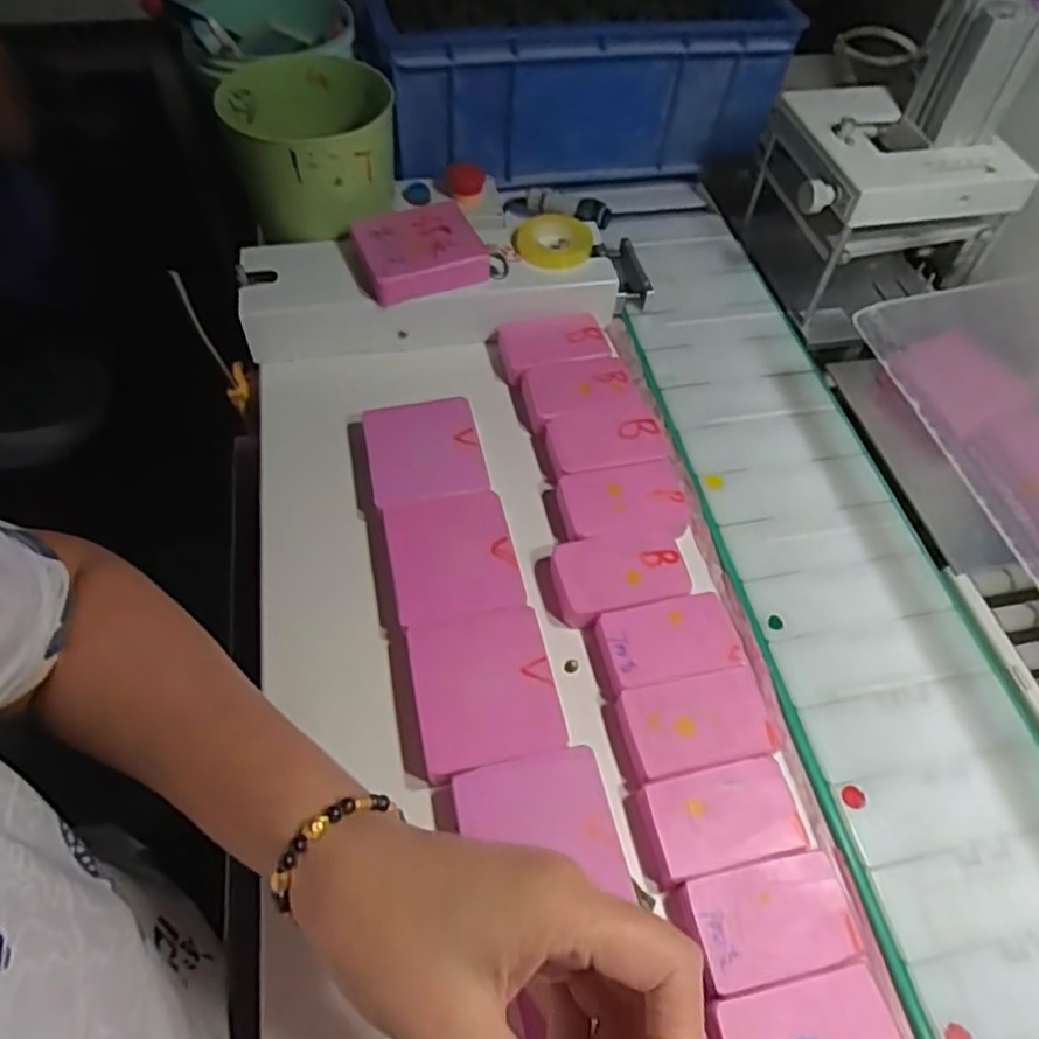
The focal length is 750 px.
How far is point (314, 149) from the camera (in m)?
0.474
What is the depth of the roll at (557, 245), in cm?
52.6
